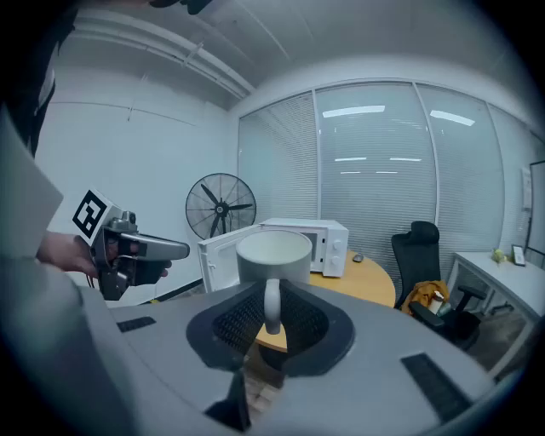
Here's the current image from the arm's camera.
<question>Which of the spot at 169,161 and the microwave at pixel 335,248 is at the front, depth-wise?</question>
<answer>microwave at pixel 335,248</answer>
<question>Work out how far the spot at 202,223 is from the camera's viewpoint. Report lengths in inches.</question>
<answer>51.5</answer>
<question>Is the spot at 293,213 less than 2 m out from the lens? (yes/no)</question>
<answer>Yes.</answer>
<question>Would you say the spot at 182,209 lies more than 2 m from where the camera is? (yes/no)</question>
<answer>No.</answer>
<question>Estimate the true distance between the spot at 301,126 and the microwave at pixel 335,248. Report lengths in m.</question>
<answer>1.285</answer>
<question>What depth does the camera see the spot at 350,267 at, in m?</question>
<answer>0.671</answer>
